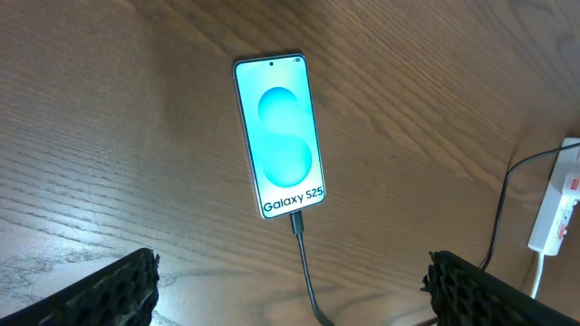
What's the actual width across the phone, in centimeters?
about 6.8 centimeters
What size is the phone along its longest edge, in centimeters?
about 14.5 centimeters
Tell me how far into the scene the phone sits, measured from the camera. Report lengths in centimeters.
about 26.2 centimeters
